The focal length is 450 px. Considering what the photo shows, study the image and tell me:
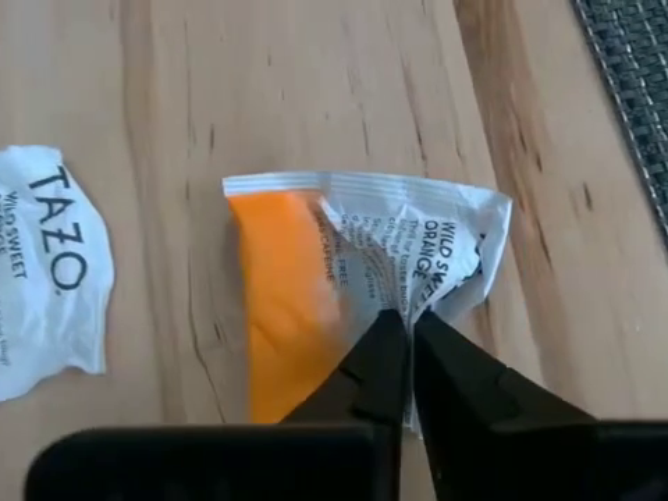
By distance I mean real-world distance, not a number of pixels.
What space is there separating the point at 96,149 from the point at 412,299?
75 mm

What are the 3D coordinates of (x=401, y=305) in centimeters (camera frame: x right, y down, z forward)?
(1.4, 1.1, 9.0)

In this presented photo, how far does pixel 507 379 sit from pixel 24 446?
0.095 m

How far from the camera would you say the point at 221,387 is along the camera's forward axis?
0.306ft

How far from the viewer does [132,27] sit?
4.11 inches

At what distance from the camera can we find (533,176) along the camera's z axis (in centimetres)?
9.2

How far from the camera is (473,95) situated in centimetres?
9.5

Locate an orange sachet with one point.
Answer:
[333, 279]

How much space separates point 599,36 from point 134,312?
0.116 meters

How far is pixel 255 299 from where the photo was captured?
9.1 centimetres

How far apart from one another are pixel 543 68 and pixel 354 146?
4.5cm

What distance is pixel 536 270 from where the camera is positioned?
90mm

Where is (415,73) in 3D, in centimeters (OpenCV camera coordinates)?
(1.8, -3.9, 9.7)

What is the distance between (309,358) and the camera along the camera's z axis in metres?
0.091

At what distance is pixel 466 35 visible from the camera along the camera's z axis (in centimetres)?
9.7
